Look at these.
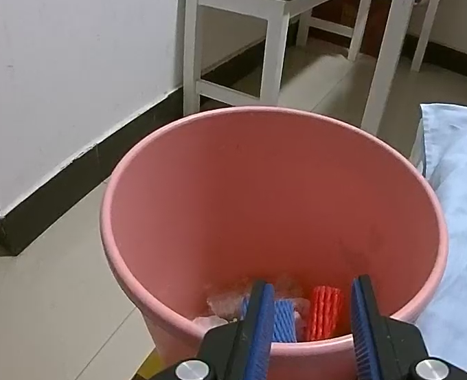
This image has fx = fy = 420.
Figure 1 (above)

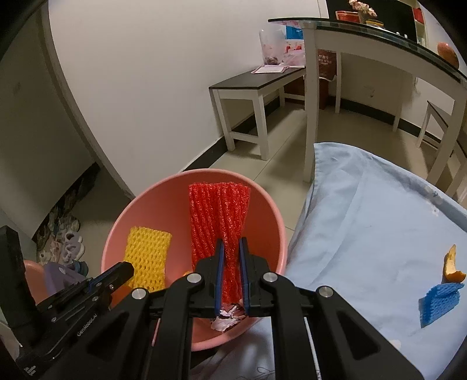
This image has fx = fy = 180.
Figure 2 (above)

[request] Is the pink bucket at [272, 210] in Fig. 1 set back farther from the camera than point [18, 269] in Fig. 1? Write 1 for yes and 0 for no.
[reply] 0
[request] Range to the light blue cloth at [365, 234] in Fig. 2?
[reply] Around 16.8 centimetres
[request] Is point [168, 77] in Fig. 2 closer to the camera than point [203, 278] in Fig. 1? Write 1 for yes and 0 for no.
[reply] 0
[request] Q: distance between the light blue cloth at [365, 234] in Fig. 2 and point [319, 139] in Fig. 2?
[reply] Around 111.1 centimetres
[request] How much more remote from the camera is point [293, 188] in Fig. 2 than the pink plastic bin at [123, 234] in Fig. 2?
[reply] Around 64.1 centimetres
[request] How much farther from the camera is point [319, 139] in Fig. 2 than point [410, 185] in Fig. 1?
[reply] 79.8 centimetres
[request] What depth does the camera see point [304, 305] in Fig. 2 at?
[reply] Around 6.3 centimetres
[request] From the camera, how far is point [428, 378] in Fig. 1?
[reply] Around 6.6 centimetres
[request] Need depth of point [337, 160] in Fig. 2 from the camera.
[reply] Around 23.8 centimetres
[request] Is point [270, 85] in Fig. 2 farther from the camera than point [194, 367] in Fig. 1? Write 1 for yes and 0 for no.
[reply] 1
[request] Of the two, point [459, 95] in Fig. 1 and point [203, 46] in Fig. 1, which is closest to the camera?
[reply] Point [203, 46] in Fig. 1
